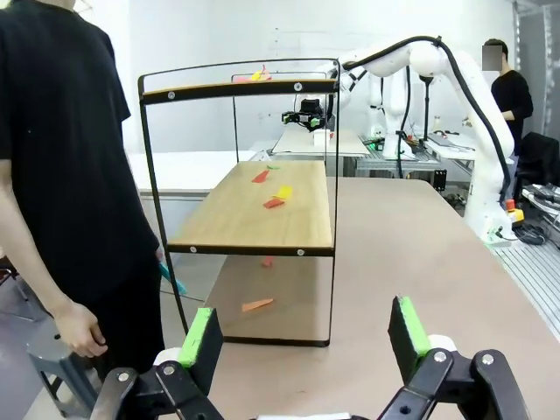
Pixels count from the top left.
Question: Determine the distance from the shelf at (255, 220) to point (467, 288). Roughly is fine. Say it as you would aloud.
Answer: Forty-one centimetres.

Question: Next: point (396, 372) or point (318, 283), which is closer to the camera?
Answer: Point (396, 372).

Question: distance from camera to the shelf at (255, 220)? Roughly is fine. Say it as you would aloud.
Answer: Forty-two centimetres.

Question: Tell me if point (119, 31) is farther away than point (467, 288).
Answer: Yes.

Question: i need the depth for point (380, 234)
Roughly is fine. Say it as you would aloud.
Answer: Seventy-two centimetres.

